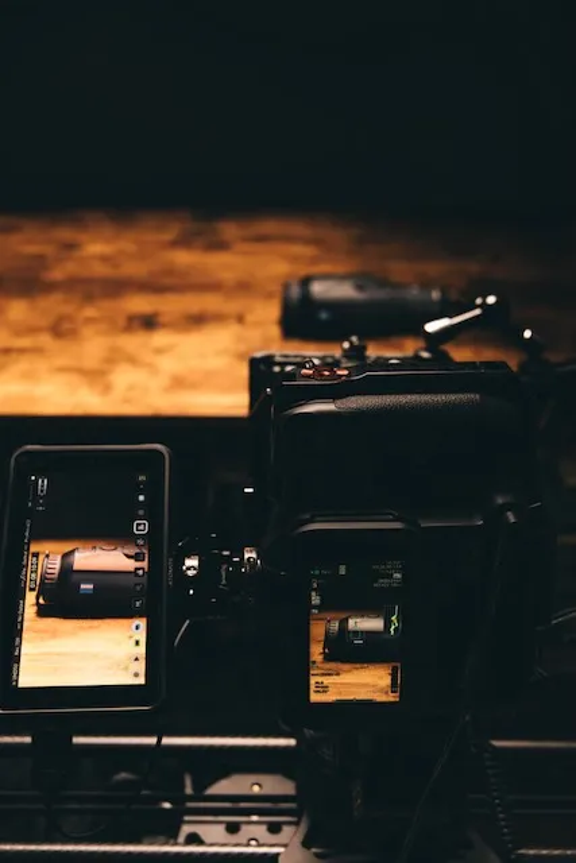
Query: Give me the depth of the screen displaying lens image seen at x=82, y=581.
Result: ~73.9cm
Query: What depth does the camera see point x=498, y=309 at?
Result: ~83.6cm
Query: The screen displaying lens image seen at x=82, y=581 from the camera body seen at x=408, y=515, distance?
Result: ~17.1cm
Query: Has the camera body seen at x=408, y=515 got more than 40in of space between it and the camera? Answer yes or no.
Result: no
